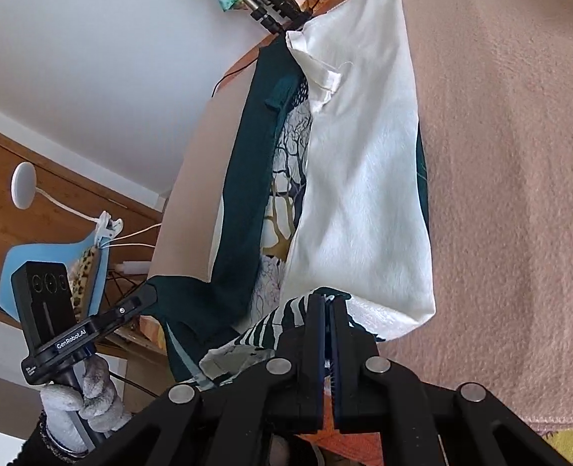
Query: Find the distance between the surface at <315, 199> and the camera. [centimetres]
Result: Around 23.5cm.
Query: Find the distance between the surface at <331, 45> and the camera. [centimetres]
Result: Around 32.0cm.
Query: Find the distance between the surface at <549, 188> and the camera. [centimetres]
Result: Around 12.6cm.
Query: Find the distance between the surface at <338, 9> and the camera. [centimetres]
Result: Around 35.9cm.
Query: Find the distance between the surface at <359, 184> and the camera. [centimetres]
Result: Around 20.8cm.
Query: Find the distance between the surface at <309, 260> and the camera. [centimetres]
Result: Around 21.3cm.
